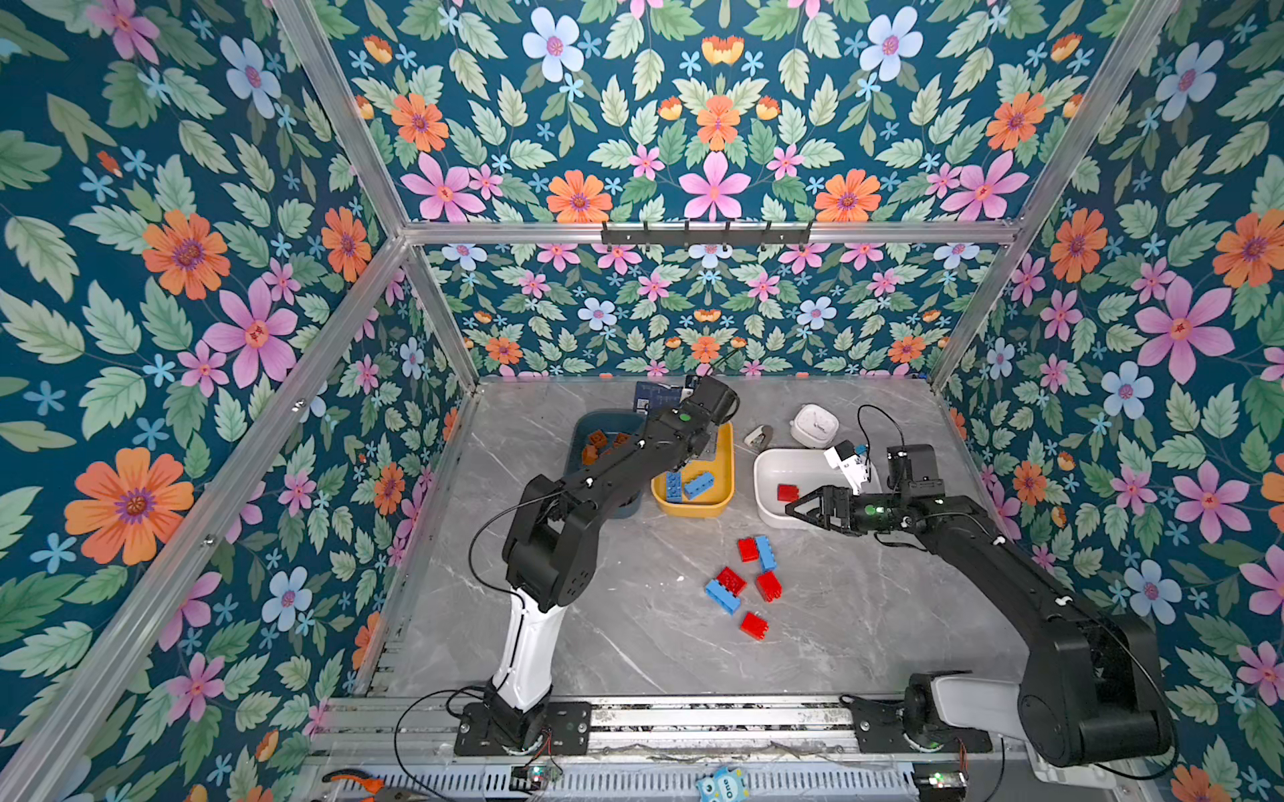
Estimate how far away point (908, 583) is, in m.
0.903
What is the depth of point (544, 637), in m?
0.594
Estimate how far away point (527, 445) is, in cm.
110.2
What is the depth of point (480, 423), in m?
1.156
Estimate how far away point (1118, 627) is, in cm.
42.6
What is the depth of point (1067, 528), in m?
0.869
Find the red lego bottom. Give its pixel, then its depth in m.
(752, 624), 0.853 m
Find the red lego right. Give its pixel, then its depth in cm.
(766, 583), 88.1 cm
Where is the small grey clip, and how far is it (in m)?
(759, 438), 1.087 m
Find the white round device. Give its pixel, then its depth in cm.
(814, 426), 108.8 cm
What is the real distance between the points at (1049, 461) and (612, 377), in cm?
94.2
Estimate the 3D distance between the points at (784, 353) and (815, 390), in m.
0.120
